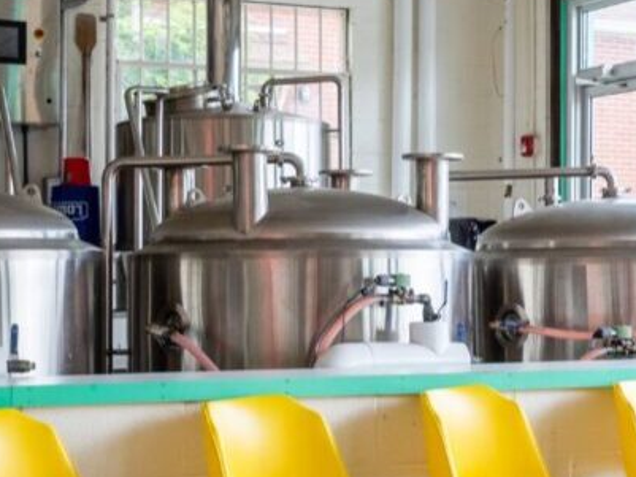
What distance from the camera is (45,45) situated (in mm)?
6258

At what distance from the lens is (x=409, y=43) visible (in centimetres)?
726

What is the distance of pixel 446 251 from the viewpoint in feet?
13.8

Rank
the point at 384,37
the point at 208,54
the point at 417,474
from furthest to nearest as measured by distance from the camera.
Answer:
the point at 384,37 → the point at 208,54 → the point at 417,474

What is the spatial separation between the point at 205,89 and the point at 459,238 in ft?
4.33

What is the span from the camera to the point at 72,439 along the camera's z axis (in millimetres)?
2627

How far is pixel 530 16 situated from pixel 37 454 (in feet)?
17.7

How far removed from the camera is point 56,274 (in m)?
3.87

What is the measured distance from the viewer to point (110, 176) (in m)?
4.35

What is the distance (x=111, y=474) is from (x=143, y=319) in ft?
5.21

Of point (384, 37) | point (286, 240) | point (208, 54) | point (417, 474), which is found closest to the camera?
point (417, 474)

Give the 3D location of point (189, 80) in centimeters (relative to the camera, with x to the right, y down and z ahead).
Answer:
(-65, -80, 692)

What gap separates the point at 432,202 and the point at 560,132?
291cm

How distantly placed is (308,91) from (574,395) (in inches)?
167

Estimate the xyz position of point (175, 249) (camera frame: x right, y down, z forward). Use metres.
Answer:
(-0.43, 0.03, 4.10)

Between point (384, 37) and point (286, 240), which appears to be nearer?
point (286, 240)

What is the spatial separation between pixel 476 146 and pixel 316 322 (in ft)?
12.2

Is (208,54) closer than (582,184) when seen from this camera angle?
Yes

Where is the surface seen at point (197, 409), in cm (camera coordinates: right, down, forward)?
(-24, 35, 274)

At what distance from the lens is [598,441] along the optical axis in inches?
124

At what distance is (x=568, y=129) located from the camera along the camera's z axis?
7.10m

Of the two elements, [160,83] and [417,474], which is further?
[160,83]

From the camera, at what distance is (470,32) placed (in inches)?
294
